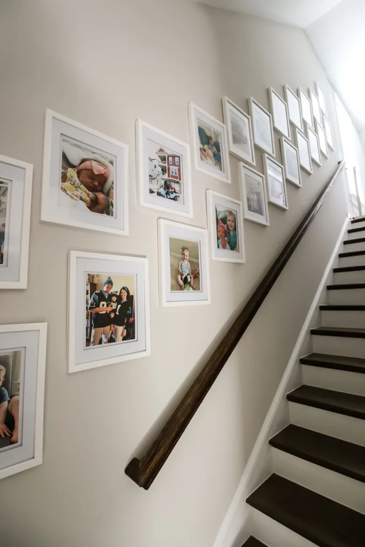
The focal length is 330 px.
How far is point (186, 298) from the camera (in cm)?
149.4
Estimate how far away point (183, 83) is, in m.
1.674
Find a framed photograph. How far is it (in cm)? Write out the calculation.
Pixel: (83, 177)
Edges: (51, 110), (105, 231)
Size in pixels = √((105 − 51)² + (231 − 110)²) = 133 px
Actual size ≈ 47.7 cm
Distance from the camera = focal length × actual size ÷ size in pixels = 330 × 47.7 ÷ 133 = 118.4 cm
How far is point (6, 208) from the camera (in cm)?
100.7
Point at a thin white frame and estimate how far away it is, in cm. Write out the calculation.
Pixel: (47, 177)
Edges: (48, 108), (106, 232)
Size in pixels = √((106 − 48)² + (232 − 108)²) = 137 px
Actual size ≈ 47.1 cm
Distance from the camera = focal length × actual size ÷ size in pixels = 330 × 47.1 ÷ 137 = 113.5 cm
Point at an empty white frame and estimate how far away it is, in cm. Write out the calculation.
Pixel: (238, 132)
Edges: (227, 96), (251, 164)
Size in pixels = √((251 − 227)² + (164 − 96)²) = 72 px
Actual size ≈ 44.3 cm
Distance from the camera = focal length × actual size ÷ size in pixels = 330 × 44.3 ÷ 72 = 203.0 cm
